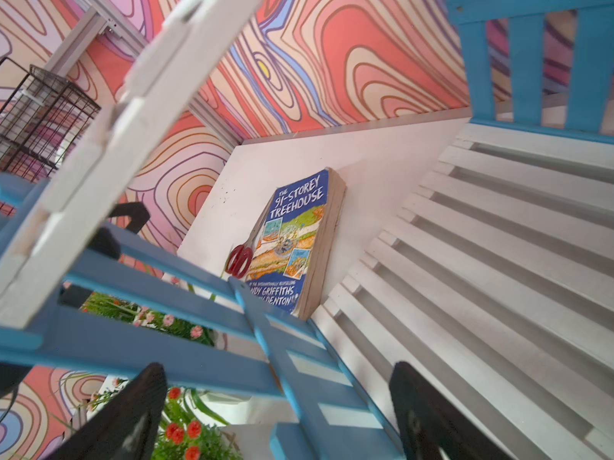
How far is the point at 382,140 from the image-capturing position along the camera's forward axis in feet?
1.329

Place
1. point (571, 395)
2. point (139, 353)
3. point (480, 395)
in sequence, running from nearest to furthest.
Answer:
point (139, 353), point (571, 395), point (480, 395)

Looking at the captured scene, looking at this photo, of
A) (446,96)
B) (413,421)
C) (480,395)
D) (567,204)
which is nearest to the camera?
(413,421)

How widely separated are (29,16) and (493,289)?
0.815 meters

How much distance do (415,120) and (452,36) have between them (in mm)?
104

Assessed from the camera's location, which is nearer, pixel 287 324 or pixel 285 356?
pixel 285 356

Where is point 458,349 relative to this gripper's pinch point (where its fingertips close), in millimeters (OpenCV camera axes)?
(133, 41, 133)

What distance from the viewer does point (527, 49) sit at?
0.721 ft

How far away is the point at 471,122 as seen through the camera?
315mm

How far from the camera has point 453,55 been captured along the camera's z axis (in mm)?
328

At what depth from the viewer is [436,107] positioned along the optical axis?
392 millimetres

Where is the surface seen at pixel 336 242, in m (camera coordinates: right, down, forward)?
(0.037, 0.016, 0.361)

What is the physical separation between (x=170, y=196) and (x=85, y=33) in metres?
0.344

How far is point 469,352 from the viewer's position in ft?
0.733

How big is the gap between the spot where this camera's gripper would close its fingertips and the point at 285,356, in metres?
0.100

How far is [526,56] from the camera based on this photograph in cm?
22.4

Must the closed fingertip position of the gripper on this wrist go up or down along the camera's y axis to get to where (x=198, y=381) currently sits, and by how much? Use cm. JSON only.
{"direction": "down", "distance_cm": 1.9}

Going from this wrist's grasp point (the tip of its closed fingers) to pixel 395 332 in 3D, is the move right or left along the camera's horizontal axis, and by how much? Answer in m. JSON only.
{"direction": "right", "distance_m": 0.093}

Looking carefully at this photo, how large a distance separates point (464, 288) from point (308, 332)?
0.500 ft

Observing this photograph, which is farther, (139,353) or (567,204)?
(567,204)

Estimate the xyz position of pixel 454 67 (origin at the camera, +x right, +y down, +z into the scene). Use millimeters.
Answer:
(178, -187, 338)

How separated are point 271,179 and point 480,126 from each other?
1.133ft

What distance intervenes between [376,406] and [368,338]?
5.4 cm

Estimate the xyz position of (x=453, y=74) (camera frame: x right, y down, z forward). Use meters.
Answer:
(0.181, -0.183, 0.346)

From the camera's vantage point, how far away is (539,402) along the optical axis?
0.192m

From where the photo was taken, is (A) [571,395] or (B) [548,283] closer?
(A) [571,395]

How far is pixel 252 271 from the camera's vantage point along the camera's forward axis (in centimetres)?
39.3
